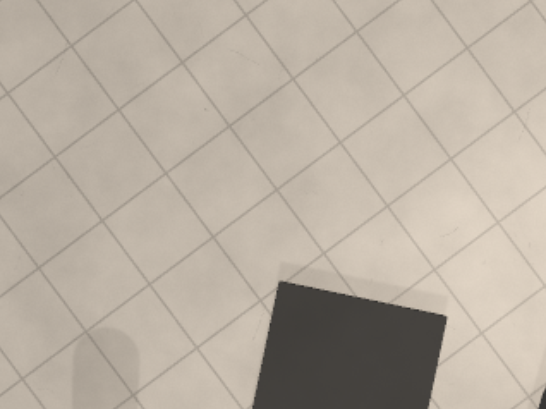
Tell me if the spot at (325,136) is beyond 800 millimeters from the camera.
No
How far apart are the spot at (349,11) and the tile at (347,380) in real space, point to point in mm?
203 millimeters
The tile at (347,380) is how far from the camera in mm?
331 millimeters
